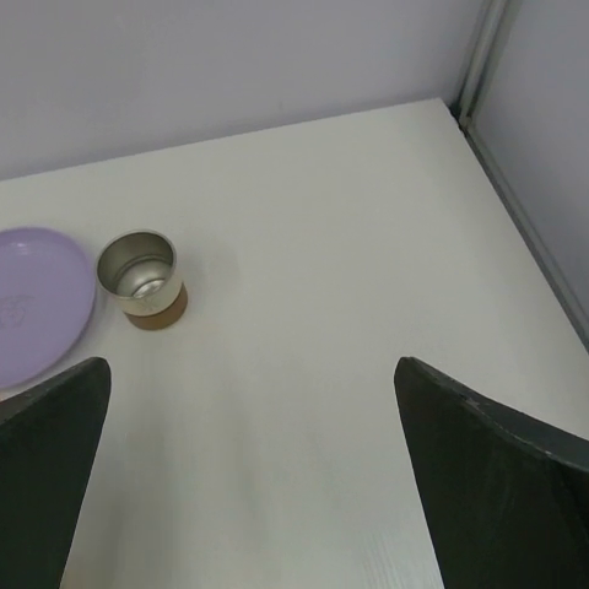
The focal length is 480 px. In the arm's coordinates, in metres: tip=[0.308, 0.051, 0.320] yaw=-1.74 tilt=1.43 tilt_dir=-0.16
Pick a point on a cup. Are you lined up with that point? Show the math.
Cup: pixel (138, 263)
Spot straight below the gripper: (289, 512)
Error right in the picture ≈ -0.141 m
Error up in the picture ≈ 0.225 m
Picture right, in the arm's axes = (cos(yaw), sin(yaw)) = (cos(-1.74), sin(-1.74)) = (-0.168, -0.986)
Picture up, in the arm's axes = (-sin(yaw), cos(yaw)) = (0.986, -0.168)
Move = error right * picture right + error up * picture up = -0.141 * (-0.168, -0.986) + 0.225 * (0.986, -0.168) = (0.246, 0.101) m
Goal = tip + move = (0.308, 0.051) + (0.246, 0.101) = (0.554, 0.152) m
Length of the move = sqrt(0.246^2 + 0.101^2) = 0.266 m
Lined up (within 0.02 m)? 0.266 >= 0.02, so no
